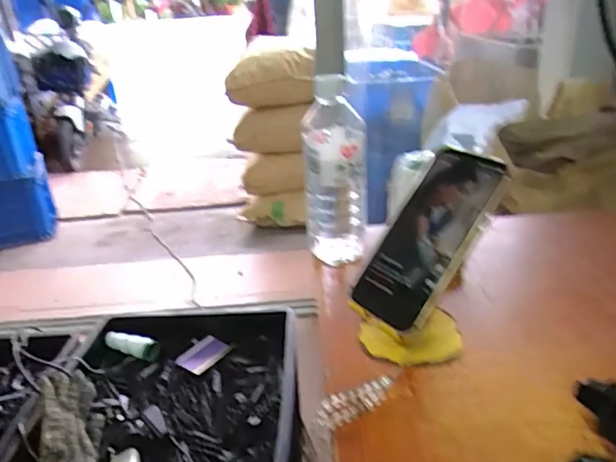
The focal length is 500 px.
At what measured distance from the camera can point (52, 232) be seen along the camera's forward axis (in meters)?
2.324

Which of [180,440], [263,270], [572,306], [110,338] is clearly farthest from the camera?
[263,270]

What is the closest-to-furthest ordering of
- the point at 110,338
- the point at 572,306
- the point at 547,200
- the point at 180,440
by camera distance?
the point at 572,306 < the point at 180,440 < the point at 547,200 < the point at 110,338

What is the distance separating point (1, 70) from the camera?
6.553ft

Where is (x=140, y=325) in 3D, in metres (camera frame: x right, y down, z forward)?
(-0.351, 0.197, 1.037)

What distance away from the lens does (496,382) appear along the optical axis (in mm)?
412

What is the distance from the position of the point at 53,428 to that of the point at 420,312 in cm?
62.1

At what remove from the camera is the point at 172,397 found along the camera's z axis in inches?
35.83

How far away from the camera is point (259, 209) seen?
222.9cm

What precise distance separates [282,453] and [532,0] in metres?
1.317

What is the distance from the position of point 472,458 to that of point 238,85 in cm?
172.3

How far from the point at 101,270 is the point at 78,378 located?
116.0cm

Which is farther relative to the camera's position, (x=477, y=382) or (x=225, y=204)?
(x=225, y=204)

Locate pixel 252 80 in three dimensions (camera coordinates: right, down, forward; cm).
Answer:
(-21.5, -57.9, 190.6)

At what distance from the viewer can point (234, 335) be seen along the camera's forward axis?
1.031m

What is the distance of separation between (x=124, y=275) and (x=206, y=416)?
113.1 centimetres

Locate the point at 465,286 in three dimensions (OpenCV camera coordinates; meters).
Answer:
(0.177, 0.062, 0.557)

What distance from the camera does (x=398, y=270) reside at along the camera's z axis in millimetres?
433

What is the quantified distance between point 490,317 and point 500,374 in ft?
0.298

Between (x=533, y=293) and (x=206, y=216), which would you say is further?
(x=206, y=216)

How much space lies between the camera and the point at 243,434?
0.792 metres

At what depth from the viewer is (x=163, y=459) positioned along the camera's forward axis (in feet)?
2.520

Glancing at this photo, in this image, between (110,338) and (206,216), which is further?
(206,216)
